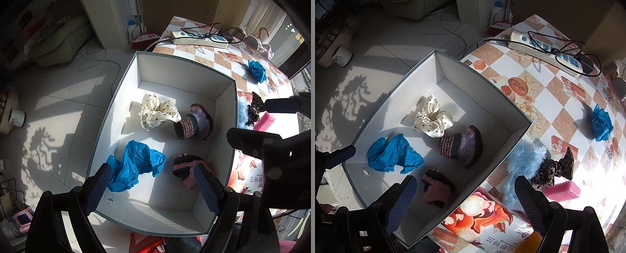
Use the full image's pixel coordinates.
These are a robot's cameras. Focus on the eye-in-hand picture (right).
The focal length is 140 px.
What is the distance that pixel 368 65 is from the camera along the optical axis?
3.386 ft

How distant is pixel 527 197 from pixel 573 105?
1.047ft

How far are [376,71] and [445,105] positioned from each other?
120.0 centimetres

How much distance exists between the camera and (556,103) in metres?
0.28

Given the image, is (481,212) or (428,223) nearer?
(481,212)

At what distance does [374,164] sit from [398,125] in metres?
0.10

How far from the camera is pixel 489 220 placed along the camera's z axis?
18.2cm

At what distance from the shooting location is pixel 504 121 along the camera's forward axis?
25.7 centimetres

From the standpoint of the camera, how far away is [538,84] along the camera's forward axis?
294 mm

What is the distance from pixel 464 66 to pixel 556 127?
23.9 cm

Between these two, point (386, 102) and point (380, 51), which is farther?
point (380, 51)

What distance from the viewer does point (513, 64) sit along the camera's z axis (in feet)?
1.01

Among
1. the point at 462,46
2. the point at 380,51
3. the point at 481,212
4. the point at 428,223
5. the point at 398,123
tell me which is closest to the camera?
the point at 481,212

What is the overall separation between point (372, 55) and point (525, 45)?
61.10 inches

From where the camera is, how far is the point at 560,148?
263mm

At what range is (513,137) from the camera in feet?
0.74

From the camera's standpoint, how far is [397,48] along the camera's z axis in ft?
3.41

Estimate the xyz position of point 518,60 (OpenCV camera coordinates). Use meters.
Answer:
(0.123, -0.170, 0.308)

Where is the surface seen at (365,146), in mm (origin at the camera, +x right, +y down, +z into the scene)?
(-213, 36, 217)

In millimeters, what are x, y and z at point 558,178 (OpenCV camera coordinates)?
(205, 113, 249)

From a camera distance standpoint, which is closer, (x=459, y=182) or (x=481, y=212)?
(x=481, y=212)

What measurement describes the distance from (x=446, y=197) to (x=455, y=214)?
33 millimetres

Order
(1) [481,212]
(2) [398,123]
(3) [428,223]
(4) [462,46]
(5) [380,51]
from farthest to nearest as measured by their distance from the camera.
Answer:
(5) [380,51], (4) [462,46], (2) [398,123], (3) [428,223], (1) [481,212]
